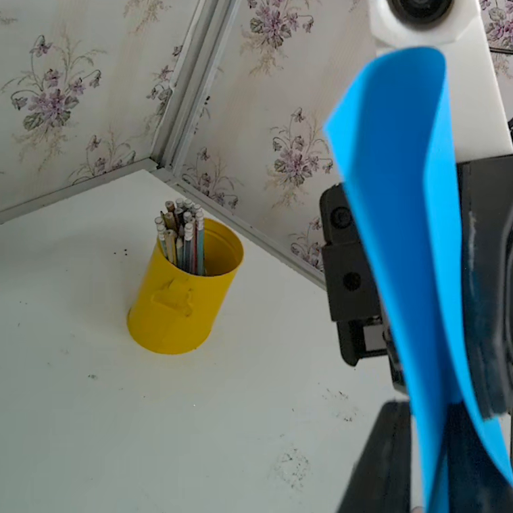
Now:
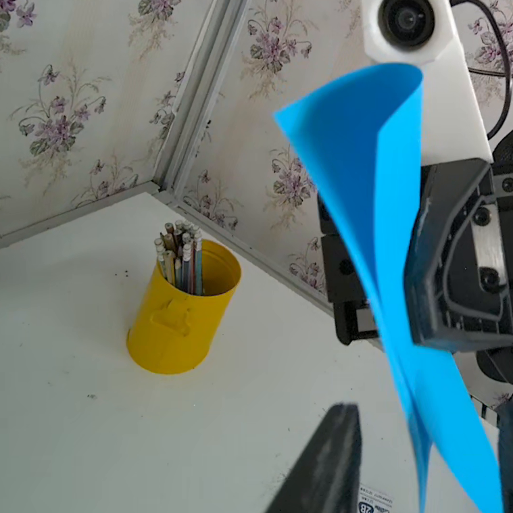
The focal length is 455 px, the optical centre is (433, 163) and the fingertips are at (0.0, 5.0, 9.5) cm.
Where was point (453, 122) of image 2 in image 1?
[481, 113]
